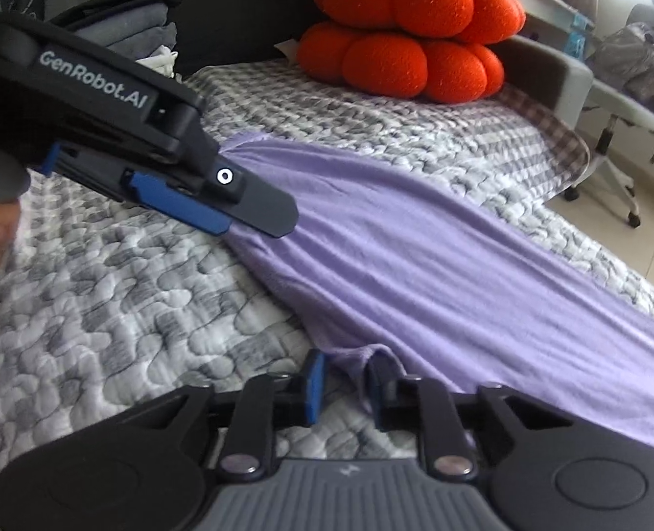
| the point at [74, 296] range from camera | 17.8 centimetres |
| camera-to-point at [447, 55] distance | 46.9 centimetres |
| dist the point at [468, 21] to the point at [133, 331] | 56.7 centimetres |
